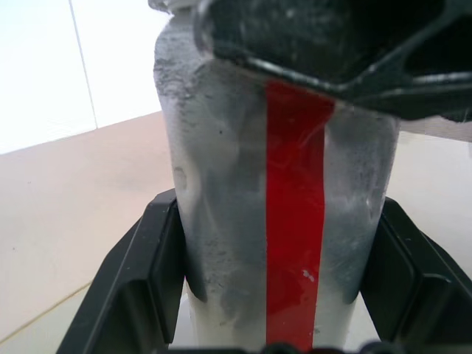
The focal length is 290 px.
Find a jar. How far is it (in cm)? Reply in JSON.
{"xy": [280, 207], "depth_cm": 5.8}
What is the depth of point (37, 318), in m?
0.22
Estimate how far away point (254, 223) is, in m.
0.06
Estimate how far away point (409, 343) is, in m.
0.07
